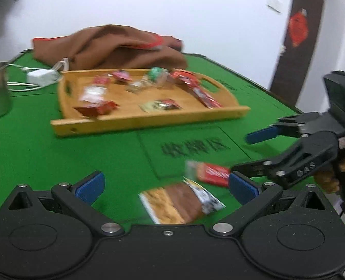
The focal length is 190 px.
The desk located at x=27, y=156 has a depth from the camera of 19.8 centimetres.
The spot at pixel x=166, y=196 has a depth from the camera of 18.9 centimetres.
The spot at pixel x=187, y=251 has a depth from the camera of 5.2 centimetres.
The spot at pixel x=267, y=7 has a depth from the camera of 101.6 centimetres.
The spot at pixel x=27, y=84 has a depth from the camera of 36.2 centimetres.
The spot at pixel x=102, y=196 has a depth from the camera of 18.6 centimetres.
